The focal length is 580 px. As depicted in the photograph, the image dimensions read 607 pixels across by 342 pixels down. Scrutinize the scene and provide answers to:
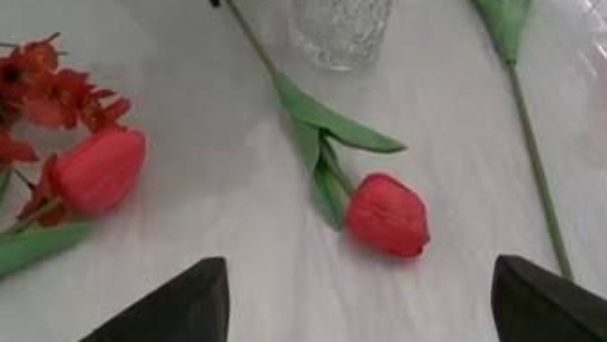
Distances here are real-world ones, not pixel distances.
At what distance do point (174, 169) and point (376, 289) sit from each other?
124 millimetres

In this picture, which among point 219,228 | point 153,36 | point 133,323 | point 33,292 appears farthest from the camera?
point 153,36

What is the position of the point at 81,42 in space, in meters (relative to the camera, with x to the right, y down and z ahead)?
(-0.137, -0.080, 0.360)

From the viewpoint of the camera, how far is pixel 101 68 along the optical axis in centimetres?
35.0

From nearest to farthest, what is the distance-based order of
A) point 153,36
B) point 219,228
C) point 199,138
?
point 219,228, point 199,138, point 153,36

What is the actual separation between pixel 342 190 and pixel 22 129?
16.9 centimetres

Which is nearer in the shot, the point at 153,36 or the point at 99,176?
the point at 99,176

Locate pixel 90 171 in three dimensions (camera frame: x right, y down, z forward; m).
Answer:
(-0.099, 0.000, 0.269)

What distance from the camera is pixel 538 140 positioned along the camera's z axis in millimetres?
362

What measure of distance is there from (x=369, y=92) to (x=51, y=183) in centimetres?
19.6

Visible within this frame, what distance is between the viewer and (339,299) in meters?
0.279

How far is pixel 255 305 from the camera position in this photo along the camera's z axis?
272 millimetres

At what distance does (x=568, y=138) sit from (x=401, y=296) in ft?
0.549

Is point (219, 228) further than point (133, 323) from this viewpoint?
Yes

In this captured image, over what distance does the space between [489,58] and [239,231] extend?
0.736ft

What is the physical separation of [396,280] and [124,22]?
238 mm

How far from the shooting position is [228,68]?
1.194 feet

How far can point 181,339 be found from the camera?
7.7 cm

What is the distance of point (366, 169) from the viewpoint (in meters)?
0.330

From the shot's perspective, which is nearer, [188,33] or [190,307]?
[190,307]

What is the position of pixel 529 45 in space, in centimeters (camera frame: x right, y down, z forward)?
(16.3, -9.0, 41.8)

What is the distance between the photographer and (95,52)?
0.357 metres

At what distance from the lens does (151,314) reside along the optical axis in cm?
7.9
